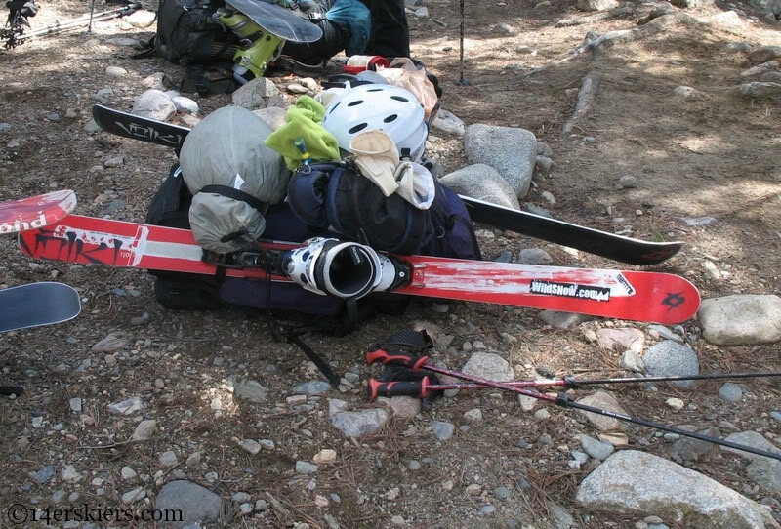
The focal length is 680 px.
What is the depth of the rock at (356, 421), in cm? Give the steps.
Opposite edges: (331, 423), (388, 417)
Actual span ≈ 21.4 cm
Apparent span = √((388 - 331)² + (423 - 417)²) = 57 px
Depth = focal length × actual span / apparent span = 680 × 21.4 / 57 = 255.3 cm
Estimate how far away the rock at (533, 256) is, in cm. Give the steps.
Opposite edges: (518, 257), (552, 258)
Actual span ≈ 17.9 cm
Apparent span = √((552 - 518)² + (258 - 257)²) = 34 px
Depth = focal length × actual span / apparent span = 680 × 17.9 / 34 = 358.0 cm
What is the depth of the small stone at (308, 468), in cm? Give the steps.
Opposite edges: (295, 466), (318, 470)
Actual span ≈ 8.0 cm
Apparent span = √((318 - 295)² + (470 - 466)²) = 23 px
Depth = focal length × actual span / apparent span = 680 × 8.0 / 23 = 236.5 cm
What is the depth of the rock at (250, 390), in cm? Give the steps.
Opposite edges: (234, 387), (267, 394)
Actual span ≈ 13.1 cm
Apparent span = √((267 - 234)² + (394 - 387)²) = 34 px
Depth = focal length × actual span / apparent span = 680 × 13.1 / 34 = 262.0 cm
